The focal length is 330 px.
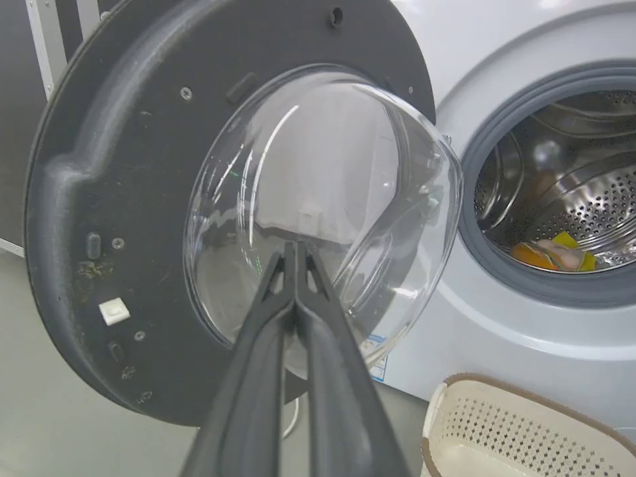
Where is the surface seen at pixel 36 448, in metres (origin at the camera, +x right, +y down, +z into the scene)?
(-0.542, 0.406, 0.579)

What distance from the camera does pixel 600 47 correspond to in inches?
14.80

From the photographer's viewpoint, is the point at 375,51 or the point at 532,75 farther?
the point at 532,75

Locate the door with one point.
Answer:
(108, 198)

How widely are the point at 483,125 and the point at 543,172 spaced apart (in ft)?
1.402

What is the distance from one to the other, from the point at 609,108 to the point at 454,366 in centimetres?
60.0

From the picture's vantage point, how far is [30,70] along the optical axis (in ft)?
1.987

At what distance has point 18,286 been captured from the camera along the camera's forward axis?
1047mm

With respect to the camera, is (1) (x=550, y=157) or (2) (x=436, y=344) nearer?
(2) (x=436, y=344)

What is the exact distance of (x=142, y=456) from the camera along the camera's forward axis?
0.588 m

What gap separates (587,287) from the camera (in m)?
0.503

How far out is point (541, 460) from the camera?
1.871 ft

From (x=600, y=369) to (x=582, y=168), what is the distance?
0.461 m

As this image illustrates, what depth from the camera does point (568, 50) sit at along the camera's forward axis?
39.1cm

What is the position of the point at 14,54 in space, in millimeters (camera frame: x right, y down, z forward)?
(-634, -387, 608)

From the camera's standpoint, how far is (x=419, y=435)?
645mm

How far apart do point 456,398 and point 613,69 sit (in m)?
0.547

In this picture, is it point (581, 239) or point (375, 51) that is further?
point (581, 239)
